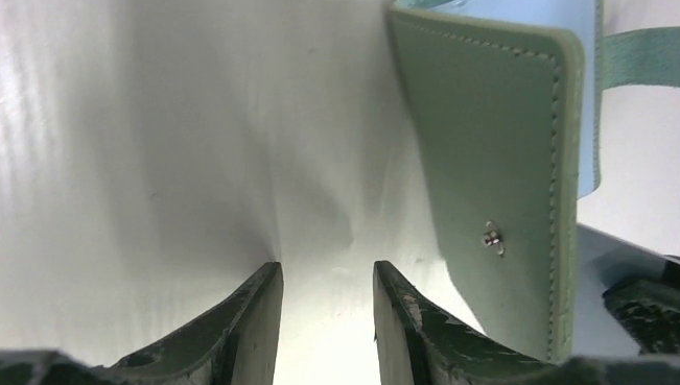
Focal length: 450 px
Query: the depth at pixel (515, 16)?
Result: 0.151 m
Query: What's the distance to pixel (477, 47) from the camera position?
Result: 0.096 m
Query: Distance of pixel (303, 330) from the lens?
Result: 0.163 m
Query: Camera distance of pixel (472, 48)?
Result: 0.098 m
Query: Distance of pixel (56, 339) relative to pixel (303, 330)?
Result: 0.078 m
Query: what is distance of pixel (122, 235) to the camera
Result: 0.122 m
